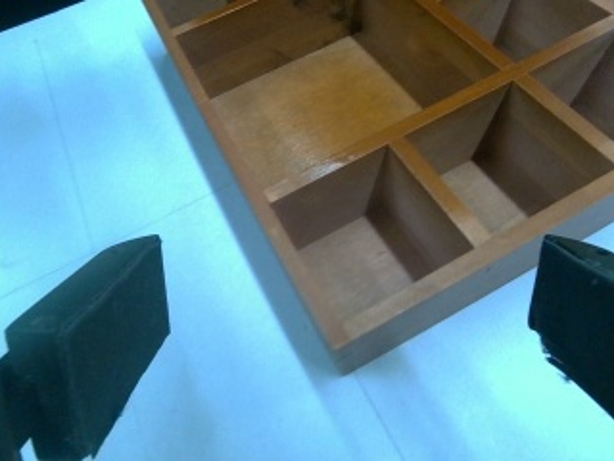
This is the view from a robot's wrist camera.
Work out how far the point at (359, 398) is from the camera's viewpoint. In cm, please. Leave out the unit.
17.2
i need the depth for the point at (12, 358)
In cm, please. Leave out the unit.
6.0
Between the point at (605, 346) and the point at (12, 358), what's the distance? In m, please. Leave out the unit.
0.097
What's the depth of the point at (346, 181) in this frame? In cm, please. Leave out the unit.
17.7
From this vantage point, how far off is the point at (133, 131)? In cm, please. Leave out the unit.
26.6
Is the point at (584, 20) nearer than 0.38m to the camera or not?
yes
